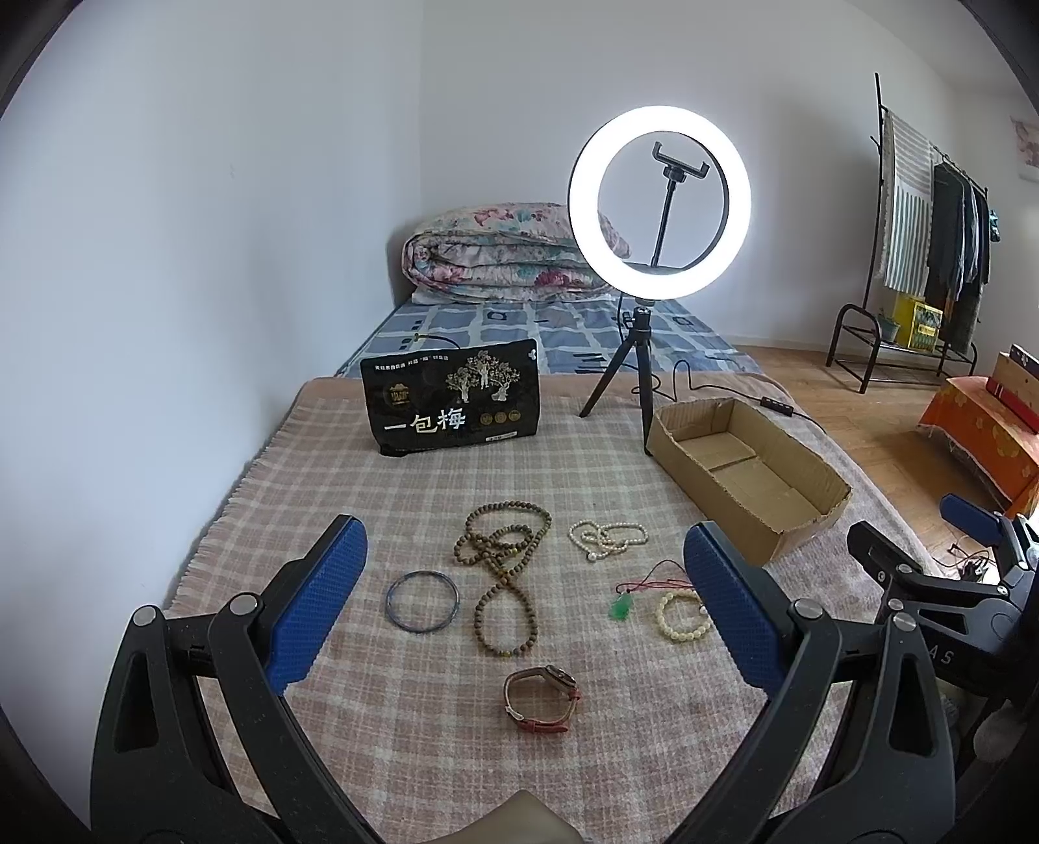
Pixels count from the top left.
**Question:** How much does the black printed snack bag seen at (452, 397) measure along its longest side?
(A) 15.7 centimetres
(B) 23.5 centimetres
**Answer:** B

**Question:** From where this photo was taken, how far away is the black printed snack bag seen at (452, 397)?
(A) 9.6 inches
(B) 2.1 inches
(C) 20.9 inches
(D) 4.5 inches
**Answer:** C

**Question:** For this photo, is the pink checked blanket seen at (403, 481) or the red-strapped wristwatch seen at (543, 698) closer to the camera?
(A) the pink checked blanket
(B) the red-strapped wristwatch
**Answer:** B

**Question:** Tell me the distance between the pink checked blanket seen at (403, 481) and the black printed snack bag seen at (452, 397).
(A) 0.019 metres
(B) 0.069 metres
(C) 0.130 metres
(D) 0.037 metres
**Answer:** C

